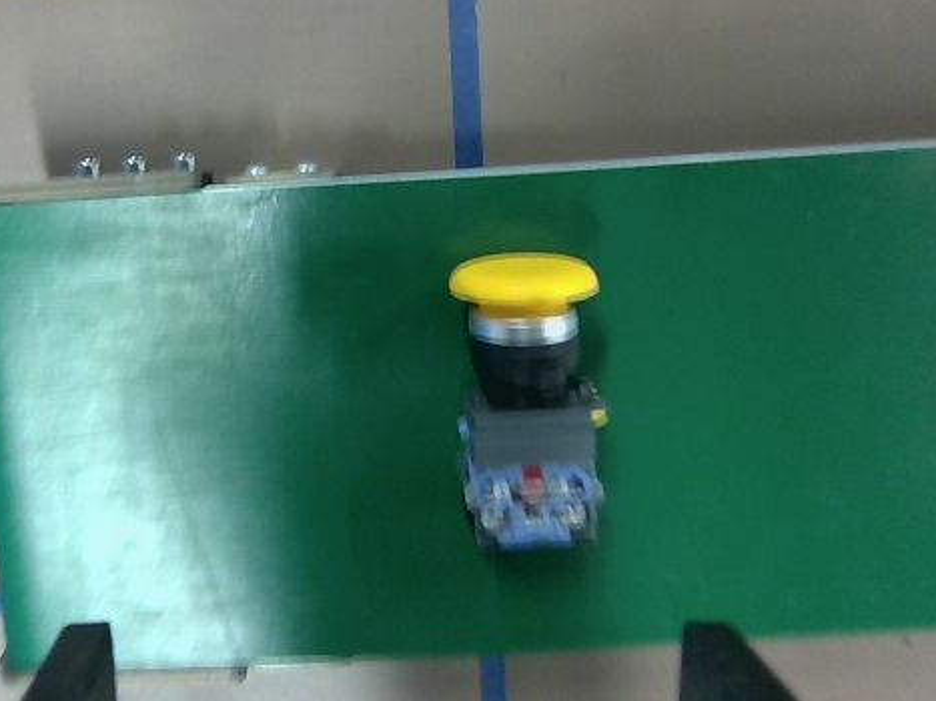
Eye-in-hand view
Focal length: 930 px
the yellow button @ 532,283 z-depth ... 10 inches
